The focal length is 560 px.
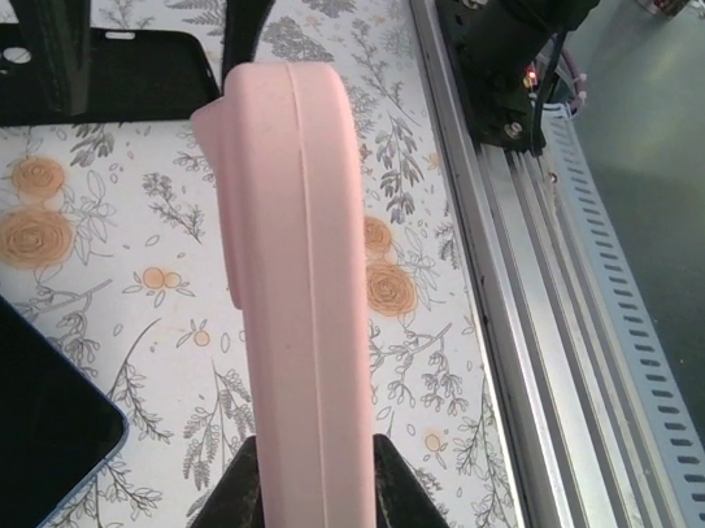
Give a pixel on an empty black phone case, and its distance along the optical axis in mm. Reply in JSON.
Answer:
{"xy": [134, 79], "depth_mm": 356}

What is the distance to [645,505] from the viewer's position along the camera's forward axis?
33.6cm

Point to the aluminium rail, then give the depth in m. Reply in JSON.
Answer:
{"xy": [535, 282], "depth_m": 0.406}

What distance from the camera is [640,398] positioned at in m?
0.382

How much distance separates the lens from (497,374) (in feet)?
1.156

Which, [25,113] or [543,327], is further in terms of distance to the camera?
[543,327]

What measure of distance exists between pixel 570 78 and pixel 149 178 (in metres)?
0.426

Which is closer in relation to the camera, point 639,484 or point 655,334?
point 639,484

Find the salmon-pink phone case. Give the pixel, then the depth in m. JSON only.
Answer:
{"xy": [295, 254], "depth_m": 0.056}

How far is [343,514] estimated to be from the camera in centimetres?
6.4

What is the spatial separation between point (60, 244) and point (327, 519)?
26.9cm

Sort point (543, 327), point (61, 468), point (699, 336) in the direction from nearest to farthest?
point (61, 468) → point (543, 327) → point (699, 336)

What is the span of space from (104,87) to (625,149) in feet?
1.520

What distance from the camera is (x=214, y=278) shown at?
1.015 ft

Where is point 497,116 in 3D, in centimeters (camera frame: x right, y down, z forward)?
(12.2, -12.5, 48.6)

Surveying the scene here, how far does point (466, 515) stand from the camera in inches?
11.58

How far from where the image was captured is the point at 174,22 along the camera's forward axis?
1.345 ft

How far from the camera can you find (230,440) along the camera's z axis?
0.266m

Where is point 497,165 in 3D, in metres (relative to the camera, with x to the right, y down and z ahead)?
(0.116, -0.080, 0.464)

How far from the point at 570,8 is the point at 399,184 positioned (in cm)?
18.9
